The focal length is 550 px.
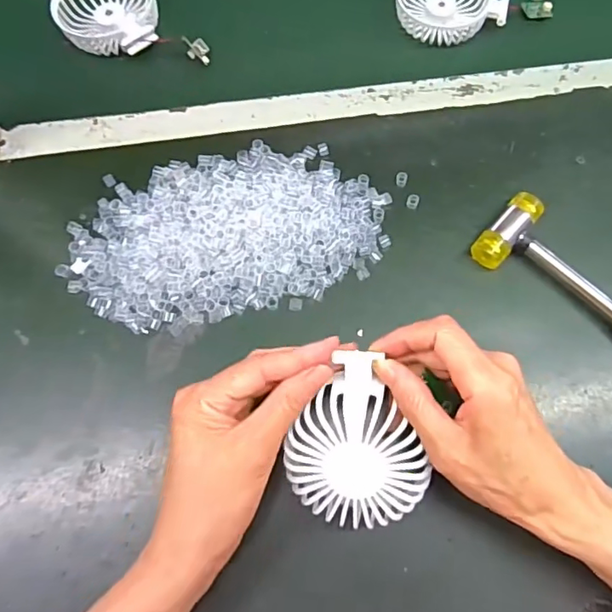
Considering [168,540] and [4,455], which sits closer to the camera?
[168,540]

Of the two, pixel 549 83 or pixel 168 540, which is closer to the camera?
pixel 168 540

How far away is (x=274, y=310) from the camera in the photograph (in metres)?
0.397

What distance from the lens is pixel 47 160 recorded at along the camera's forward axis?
44.7cm

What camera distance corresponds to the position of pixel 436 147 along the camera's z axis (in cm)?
42.3

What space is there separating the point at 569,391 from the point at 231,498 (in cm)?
23.3

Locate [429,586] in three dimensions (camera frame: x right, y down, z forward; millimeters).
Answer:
(78, 168, 353)

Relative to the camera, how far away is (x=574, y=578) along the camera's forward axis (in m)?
0.342

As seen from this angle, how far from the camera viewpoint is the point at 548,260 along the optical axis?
378 millimetres

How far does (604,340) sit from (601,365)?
0.018 meters

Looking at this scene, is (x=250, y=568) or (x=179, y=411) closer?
(x=179, y=411)

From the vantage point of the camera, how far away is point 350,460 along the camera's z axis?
31.5cm

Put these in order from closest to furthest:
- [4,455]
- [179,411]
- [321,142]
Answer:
[179,411], [4,455], [321,142]

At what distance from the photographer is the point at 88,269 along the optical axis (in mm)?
412

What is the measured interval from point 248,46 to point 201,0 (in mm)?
95

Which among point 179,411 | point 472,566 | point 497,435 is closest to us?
point 497,435

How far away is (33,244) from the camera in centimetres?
42.3

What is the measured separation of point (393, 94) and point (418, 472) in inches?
12.24

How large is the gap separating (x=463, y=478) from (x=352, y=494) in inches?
2.48

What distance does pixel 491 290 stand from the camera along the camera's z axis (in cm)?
39.0

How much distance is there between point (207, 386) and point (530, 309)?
0.230 m

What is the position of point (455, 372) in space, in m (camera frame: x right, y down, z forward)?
(0.079, 0.033, 0.285)

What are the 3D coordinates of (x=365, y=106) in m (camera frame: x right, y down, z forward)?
(0.052, -0.174, 0.451)
